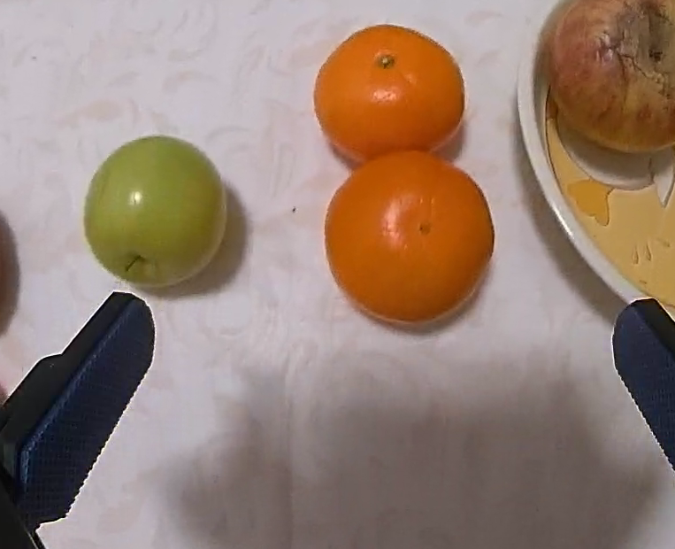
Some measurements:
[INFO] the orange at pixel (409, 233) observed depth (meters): 0.17
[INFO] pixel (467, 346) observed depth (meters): 0.20
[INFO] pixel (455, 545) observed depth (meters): 0.18
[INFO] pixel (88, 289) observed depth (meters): 0.21
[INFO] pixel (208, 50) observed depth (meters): 0.24
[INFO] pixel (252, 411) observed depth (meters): 0.20
